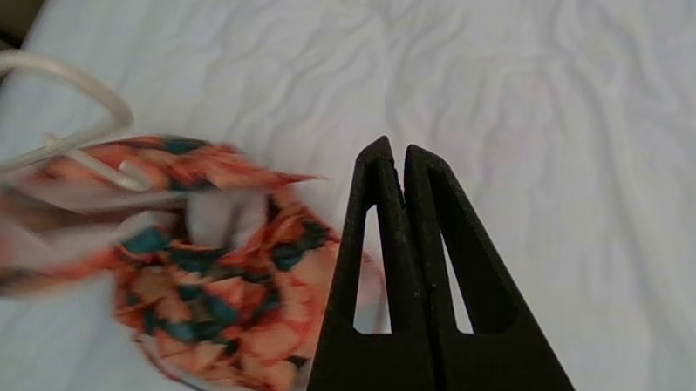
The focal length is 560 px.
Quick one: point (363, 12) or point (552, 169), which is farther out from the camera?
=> point (363, 12)
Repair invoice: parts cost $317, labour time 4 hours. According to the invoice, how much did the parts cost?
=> The parts cost $317.
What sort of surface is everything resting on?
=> Things are resting on a wrinkled white cloth, like a bedsheet.
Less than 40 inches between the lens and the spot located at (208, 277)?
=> yes
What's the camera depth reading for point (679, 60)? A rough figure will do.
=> roughly 22 inches
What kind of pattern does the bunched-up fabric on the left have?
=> An orange and dark teal print
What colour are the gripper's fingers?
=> Black
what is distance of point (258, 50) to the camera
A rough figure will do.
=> roughly 28 inches
